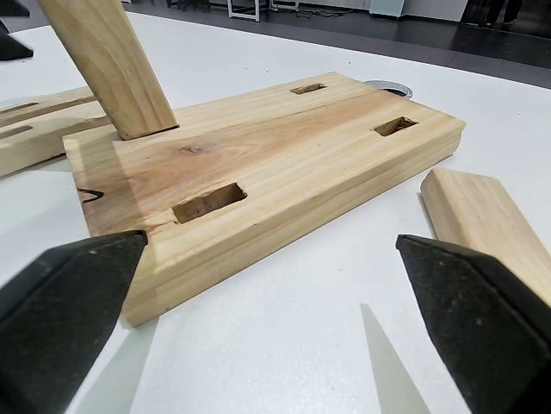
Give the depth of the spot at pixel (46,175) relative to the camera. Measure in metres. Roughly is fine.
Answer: 0.18 m
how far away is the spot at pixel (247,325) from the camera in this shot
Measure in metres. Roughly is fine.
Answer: 0.11 m
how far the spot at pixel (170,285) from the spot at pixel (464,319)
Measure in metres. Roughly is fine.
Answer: 0.10 m
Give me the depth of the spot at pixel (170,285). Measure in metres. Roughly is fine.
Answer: 0.11 m
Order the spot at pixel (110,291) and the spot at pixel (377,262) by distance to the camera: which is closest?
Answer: The spot at pixel (110,291)
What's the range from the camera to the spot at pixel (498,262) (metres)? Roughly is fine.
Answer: 0.06 m
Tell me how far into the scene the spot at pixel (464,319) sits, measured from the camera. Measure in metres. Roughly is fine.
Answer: 0.06 m
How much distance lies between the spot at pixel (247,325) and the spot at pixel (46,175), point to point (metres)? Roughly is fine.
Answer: 0.18 m
